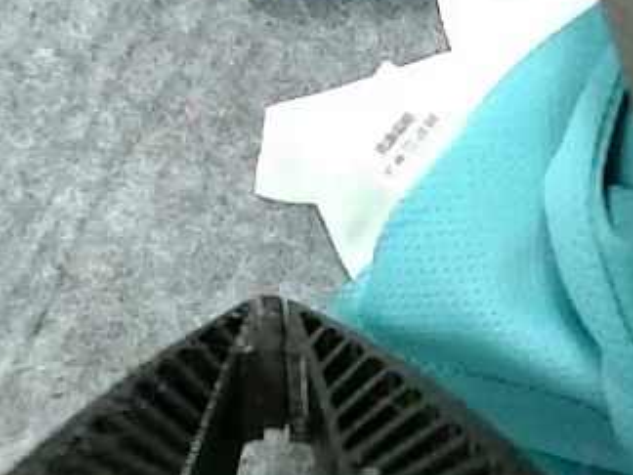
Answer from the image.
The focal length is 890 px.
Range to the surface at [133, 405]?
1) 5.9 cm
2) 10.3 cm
2)
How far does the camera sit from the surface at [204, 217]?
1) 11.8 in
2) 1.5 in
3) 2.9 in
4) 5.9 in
4)
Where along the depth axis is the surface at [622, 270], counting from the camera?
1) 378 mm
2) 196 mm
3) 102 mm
3)
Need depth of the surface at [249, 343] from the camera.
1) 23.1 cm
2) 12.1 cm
2)
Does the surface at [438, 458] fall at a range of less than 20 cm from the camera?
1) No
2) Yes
2)
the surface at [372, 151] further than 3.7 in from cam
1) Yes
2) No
1)
